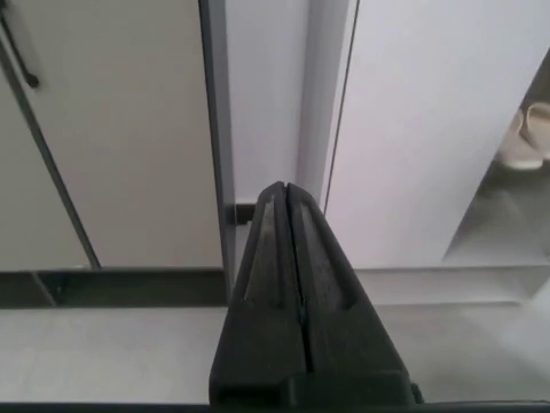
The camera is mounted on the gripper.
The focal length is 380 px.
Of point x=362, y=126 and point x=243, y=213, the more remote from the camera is point x=243, y=213.
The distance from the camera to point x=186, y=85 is 52 cm.
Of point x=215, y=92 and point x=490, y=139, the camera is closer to point x=215, y=92.
